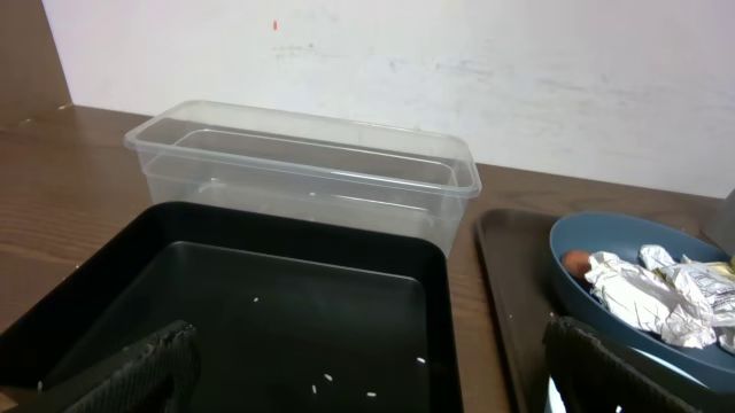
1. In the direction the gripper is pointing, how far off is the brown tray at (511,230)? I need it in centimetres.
32.5
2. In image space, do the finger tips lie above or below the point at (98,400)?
above
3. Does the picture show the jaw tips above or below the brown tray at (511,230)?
below
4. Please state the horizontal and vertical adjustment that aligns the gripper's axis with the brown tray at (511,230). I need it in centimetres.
17.1 to the right, 15.2 down
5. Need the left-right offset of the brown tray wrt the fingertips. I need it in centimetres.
17.1 to the right
